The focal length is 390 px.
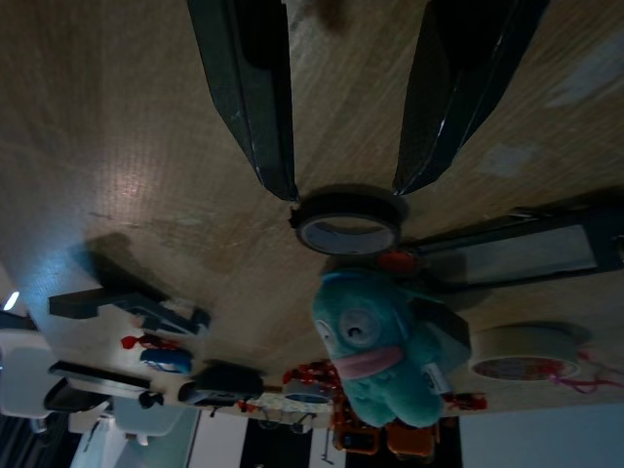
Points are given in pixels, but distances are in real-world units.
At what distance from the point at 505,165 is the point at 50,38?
0.634 feet

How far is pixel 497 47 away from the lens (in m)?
0.062

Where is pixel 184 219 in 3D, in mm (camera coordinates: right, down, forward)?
(-83, -13, 252)

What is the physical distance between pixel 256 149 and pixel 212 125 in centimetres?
10.3

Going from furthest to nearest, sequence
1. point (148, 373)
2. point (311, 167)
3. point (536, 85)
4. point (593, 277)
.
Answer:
point (148, 373)
point (593, 277)
point (311, 167)
point (536, 85)

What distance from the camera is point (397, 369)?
24.4 cm

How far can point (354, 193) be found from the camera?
0.661 ft

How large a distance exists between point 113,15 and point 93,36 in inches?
0.59

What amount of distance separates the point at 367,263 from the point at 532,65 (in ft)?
0.510

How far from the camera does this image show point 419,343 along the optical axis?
9.81 inches

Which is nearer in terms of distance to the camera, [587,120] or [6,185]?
[587,120]

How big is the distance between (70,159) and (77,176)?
0.015 meters

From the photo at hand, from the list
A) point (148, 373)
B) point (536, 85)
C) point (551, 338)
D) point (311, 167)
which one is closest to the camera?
point (536, 85)

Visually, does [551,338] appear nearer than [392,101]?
No

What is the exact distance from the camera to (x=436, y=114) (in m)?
0.076

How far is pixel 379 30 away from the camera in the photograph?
0.125 meters

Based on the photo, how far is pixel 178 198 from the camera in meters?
0.231

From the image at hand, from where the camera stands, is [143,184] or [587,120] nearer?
[587,120]

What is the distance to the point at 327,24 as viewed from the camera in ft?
0.412

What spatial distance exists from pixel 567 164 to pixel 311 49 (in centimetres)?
12.0

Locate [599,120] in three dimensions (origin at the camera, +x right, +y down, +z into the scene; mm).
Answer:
(109, -45, 144)

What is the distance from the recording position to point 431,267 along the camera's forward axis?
0.825 feet

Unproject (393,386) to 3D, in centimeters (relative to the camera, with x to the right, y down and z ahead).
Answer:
(5.1, 9.3, 24.2)
